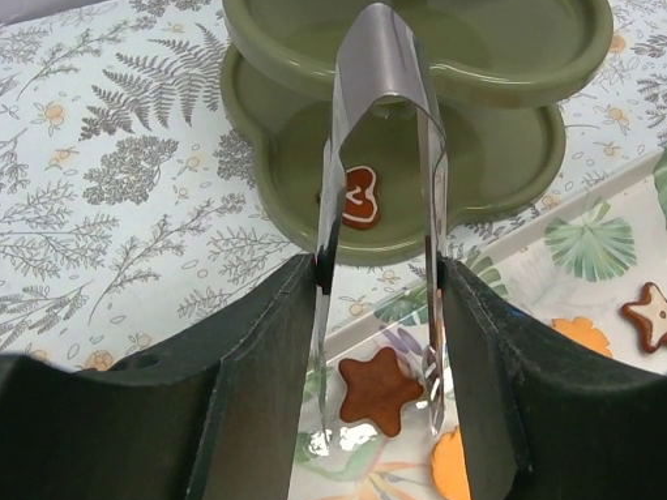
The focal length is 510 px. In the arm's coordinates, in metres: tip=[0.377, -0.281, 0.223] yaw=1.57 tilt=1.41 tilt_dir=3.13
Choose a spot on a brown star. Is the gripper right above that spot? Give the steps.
Brown star: at (381, 389)
Where the gripper would land: (351, 388)
Error right in the image ≈ 0.018 m
Error up in the image ≈ 0.000 m
Image right, in the arm's axes = (cos(yaw), sin(yaw)) = (cos(1.57), sin(1.57)) = (0.001, 1.000)
Image up, in the arm's axes = (-sin(yaw), cos(yaw)) = (-1.000, 0.001)
Move = error right · image right + error up · image up = 0.018 · (0.001, 1.000) + 0.000 · (-1.000, 0.001) = (0.000, 0.018) m
Goal = tip + move = (0.377, -0.281) + (0.000, 0.018) = (0.377, -0.263) m
Distance to move = √(0.000² + 0.018²) = 0.018 m
Lined up (within 0.02 m)? 0.018 < 0.02, so yes
